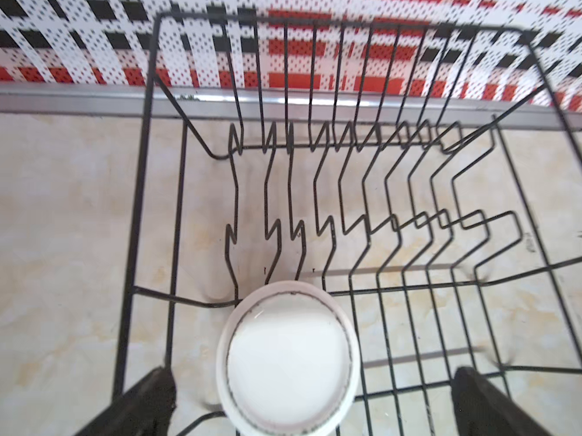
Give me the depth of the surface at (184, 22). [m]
0.321
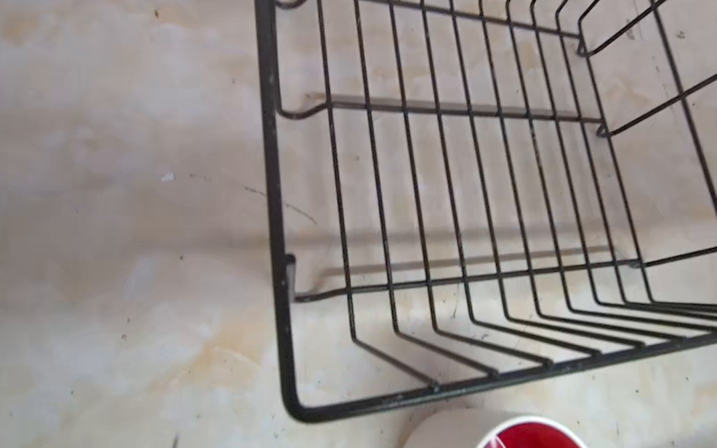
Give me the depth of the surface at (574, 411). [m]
0.297
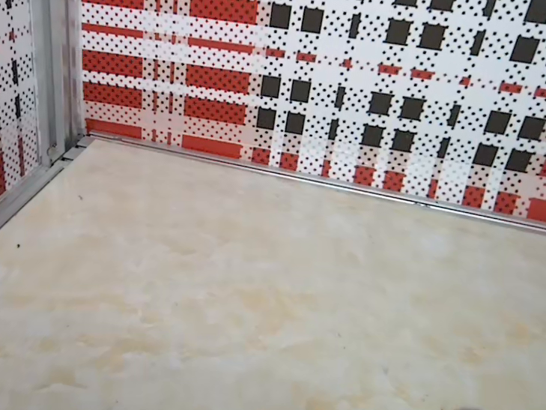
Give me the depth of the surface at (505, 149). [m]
0.527
